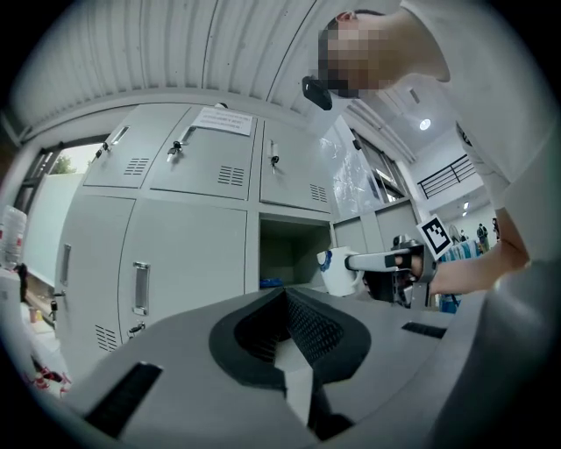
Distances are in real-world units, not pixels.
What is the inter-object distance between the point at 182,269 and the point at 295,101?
1822mm

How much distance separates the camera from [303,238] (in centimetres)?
67.5

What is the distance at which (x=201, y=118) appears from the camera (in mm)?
364

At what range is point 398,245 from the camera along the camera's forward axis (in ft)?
0.677

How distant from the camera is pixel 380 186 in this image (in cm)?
249.6

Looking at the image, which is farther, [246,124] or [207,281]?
[246,124]

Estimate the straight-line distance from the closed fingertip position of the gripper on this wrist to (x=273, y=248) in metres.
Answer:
0.646

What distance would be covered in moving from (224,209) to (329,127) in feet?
5.301

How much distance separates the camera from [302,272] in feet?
2.124

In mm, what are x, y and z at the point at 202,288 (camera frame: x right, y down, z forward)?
(-163, 132, 233)

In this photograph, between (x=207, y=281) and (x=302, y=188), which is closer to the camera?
(x=207, y=281)

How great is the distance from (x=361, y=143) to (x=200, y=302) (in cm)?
448.4

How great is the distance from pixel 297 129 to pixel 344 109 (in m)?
1.076

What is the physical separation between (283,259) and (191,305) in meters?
0.573

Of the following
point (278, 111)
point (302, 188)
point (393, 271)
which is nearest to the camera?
point (393, 271)

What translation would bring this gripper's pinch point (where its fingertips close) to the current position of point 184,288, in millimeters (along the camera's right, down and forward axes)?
(-206, 79, 107)

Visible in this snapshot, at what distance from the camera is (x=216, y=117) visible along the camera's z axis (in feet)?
1.281

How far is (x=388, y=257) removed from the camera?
0.168 metres

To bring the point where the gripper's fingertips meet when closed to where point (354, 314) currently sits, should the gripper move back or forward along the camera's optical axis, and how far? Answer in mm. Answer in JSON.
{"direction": "back", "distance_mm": 54}

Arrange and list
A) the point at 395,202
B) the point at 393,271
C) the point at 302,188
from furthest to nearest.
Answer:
the point at 302,188 → the point at 395,202 → the point at 393,271

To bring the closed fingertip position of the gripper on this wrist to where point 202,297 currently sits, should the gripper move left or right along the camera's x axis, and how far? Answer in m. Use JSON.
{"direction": "left", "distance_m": 0.172}

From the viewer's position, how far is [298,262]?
70.2 centimetres

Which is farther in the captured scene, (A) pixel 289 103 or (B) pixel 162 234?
(A) pixel 289 103

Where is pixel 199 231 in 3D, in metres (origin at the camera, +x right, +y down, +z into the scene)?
(-0.185, 0.018, 0.267)

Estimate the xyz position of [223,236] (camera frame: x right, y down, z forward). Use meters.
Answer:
(-0.135, 0.028, 0.285)

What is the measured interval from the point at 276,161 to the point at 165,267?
0.401 m

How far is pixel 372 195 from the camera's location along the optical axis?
2.321 ft
